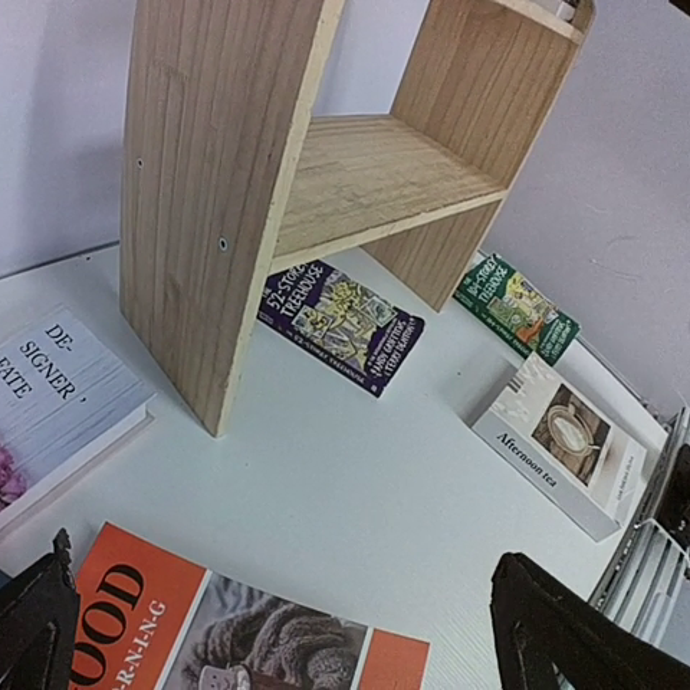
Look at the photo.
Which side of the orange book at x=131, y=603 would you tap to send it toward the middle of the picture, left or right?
left
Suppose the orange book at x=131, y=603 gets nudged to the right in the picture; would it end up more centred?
yes
